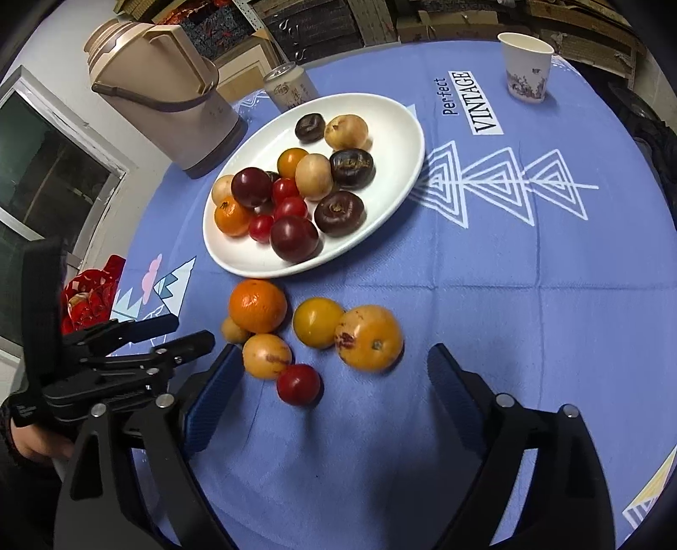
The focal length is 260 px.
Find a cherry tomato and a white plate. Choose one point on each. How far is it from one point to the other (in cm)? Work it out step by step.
Cherry tomato: pixel (298, 384), depth ≈ 17.0 cm
White plate: pixel (393, 123), depth ≈ 23.8 cm
Difference in the image plane ≈ 25.5 cm
Depth difference = 23.8 − 17.0 = 6.8 cm
Total distance = √(difference in the image plane² + depth difference²) = √(25.5² + 6.8²) = 26.4 cm
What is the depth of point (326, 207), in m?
0.211
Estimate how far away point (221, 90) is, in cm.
104.8
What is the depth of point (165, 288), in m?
0.326
